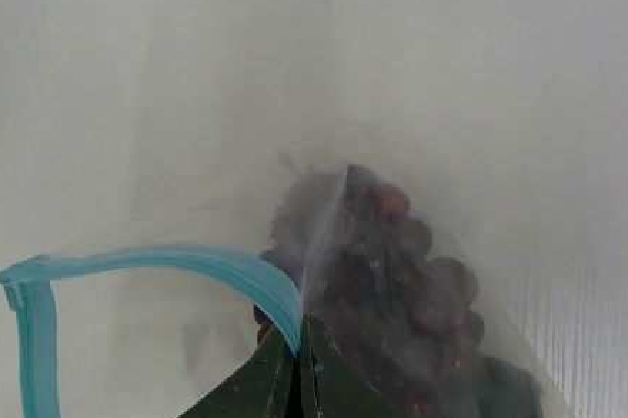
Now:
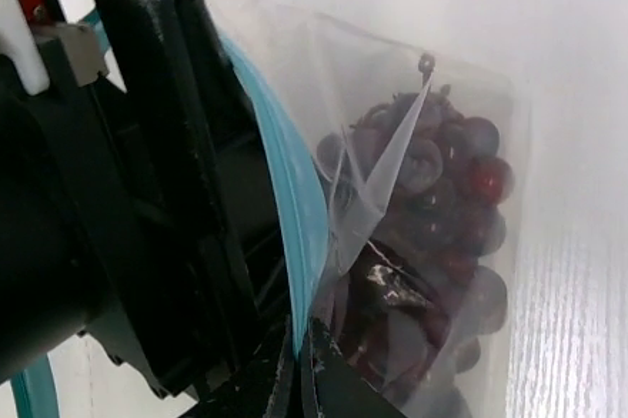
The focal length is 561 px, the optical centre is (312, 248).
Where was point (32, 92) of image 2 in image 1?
moved
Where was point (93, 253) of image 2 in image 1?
moved
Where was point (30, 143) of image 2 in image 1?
moved
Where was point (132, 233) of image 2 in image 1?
moved
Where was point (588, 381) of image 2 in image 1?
out of view
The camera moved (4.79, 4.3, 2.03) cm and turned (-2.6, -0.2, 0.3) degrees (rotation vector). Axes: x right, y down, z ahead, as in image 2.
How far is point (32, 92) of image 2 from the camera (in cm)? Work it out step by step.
Match in image 1: it moved, so can't triangulate
Depth by eye ≈ 9.9 cm
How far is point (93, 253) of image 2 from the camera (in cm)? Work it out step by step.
Match in image 1: it moved, so can't triangulate
Depth by eye ≈ 11.5 cm
